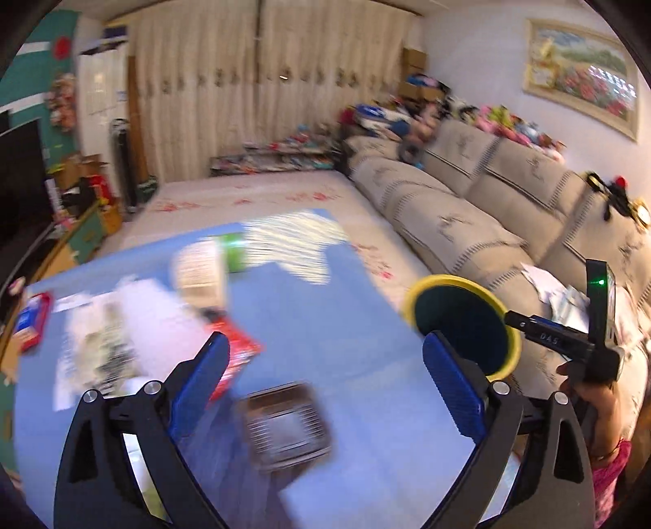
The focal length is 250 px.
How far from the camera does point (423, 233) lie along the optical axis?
1.22 m

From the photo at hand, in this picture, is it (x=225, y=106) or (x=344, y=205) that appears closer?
(x=344, y=205)

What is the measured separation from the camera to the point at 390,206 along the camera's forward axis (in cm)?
151.6

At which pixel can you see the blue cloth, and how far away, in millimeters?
(346, 326), 296 millimeters

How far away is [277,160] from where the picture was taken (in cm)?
230.0

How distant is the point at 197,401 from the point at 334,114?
9.471 feet

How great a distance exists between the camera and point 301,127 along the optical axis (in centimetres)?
246.6

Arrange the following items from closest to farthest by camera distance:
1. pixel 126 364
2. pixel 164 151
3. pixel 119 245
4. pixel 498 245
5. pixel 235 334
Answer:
pixel 126 364
pixel 235 334
pixel 498 245
pixel 119 245
pixel 164 151

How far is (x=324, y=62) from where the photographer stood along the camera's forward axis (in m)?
1.97

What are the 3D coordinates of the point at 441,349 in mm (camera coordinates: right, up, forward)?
(49, -34, 91)

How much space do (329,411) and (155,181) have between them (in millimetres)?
2811

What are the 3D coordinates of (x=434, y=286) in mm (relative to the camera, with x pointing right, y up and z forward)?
(217, -35, 456)

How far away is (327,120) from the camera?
2.43 m

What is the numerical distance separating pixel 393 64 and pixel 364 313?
301.7 cm

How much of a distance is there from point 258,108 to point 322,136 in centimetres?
78.8

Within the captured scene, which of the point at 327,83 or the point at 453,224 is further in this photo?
the point at 327,83

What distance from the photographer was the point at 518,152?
110.6cm

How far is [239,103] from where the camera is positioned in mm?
2127

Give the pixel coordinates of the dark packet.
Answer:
(287, 423)
